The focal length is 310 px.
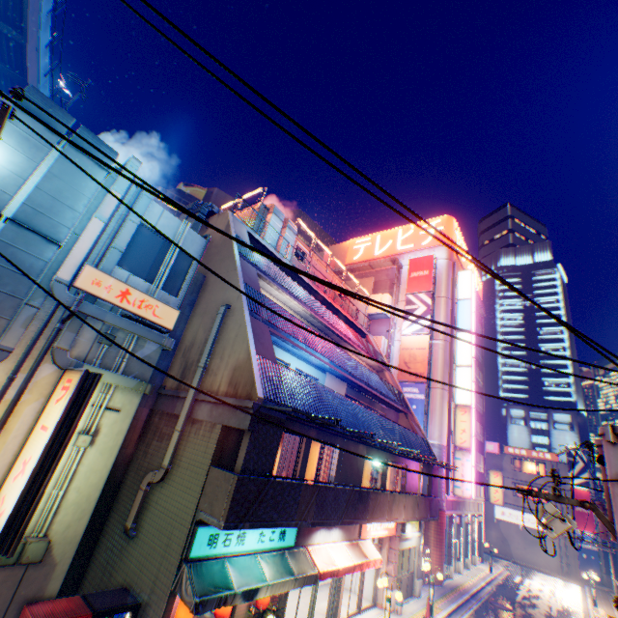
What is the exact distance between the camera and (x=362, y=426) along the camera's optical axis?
1394cm

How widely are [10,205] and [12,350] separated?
3.37 meters

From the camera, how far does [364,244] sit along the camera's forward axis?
130ft

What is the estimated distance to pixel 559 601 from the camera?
985 inches

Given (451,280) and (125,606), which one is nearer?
(125,606)

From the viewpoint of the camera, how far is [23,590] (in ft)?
22.4

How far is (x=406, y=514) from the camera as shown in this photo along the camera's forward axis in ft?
52.2

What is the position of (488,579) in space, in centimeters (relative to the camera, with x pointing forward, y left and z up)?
(2541, -1473, -2227)

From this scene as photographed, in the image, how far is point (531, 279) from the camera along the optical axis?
76.7 m

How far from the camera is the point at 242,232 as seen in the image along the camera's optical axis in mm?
16406

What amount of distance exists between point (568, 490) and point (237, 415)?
47.7 meters

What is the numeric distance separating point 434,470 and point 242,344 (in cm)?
1711

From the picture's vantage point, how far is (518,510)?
38688 millimetres

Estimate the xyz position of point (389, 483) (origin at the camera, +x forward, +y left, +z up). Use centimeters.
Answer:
(1906, -497, -1075)

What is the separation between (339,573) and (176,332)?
36.7ft

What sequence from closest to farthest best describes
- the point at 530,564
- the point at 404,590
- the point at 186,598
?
the point at 186,598 → the point at 404,590 → the point at 530,564

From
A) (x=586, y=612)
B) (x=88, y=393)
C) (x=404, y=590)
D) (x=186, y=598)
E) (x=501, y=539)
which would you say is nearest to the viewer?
(x=88, y=393)

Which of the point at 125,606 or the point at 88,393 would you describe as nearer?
the point at 88,393

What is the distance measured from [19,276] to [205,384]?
5711 mm

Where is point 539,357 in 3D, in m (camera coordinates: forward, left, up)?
(68.44, -51.01, -10.80)

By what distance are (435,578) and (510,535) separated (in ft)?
82.8

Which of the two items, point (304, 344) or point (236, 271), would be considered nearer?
point (236, 271)

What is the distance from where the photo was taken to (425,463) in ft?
69.8
